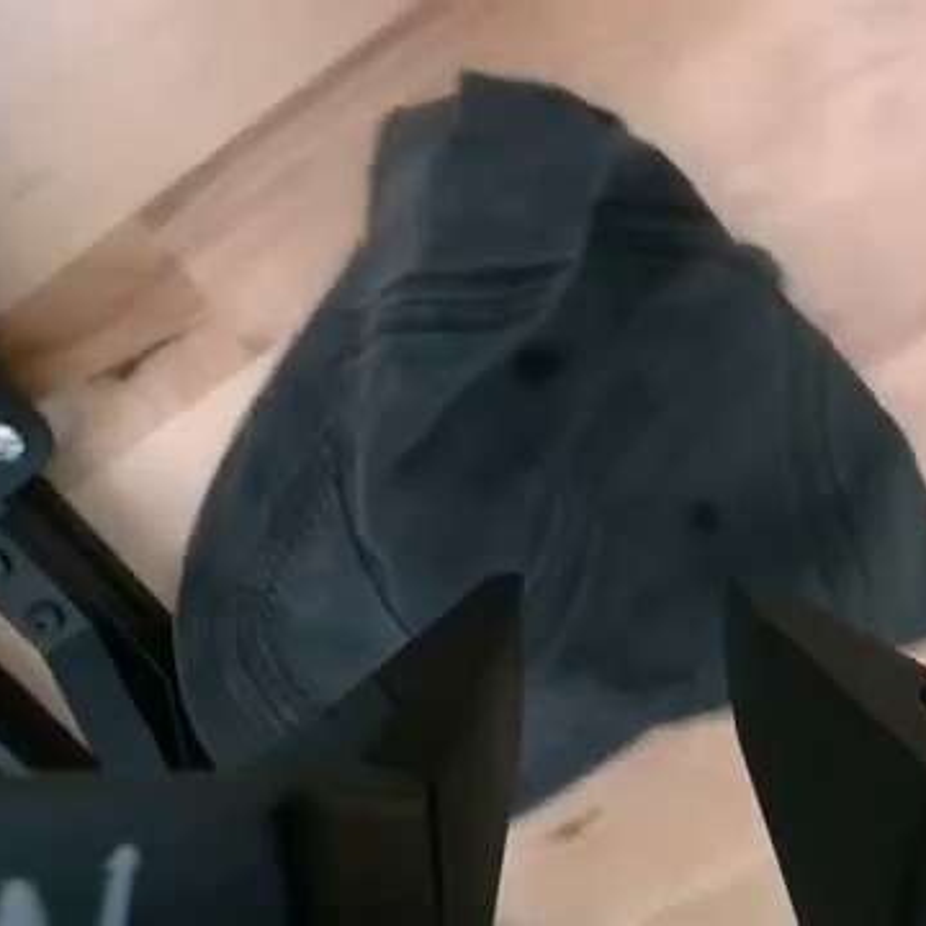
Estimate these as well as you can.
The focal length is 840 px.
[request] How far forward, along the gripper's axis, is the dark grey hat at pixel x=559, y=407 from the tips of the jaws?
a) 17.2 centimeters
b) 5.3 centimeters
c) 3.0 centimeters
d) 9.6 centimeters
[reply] d)
